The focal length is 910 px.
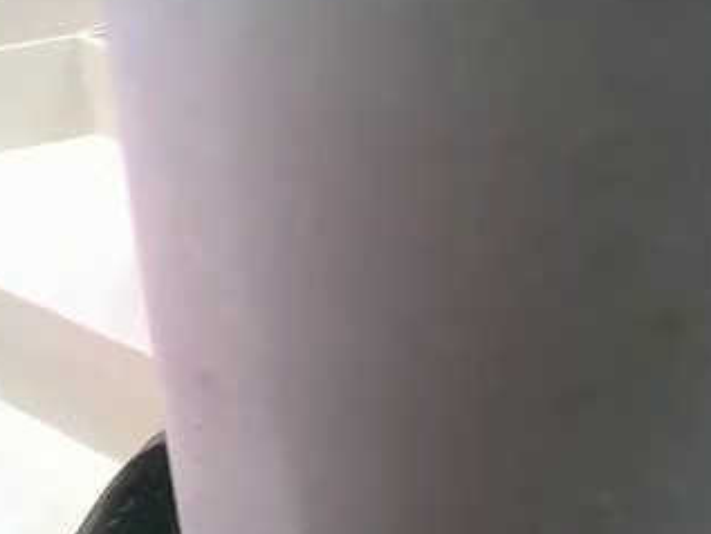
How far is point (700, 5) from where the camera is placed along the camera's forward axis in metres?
0.043

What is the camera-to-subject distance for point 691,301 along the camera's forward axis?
0.162 feet

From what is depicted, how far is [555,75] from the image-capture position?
45 mm

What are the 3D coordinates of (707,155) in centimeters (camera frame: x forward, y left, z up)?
(4.6, -1.7, 0.5)

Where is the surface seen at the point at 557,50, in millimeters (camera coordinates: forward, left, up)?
(44, -10, 10)

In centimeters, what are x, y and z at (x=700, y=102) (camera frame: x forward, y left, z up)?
(4.5, -1.7, 0.8)

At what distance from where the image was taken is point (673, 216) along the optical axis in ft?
0.155

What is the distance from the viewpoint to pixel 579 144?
46 millimetres

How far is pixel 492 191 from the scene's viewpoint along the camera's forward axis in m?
0.048

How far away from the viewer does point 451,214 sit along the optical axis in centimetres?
4.9

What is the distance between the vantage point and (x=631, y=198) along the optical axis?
0.047m

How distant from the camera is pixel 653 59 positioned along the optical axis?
4.4 cm
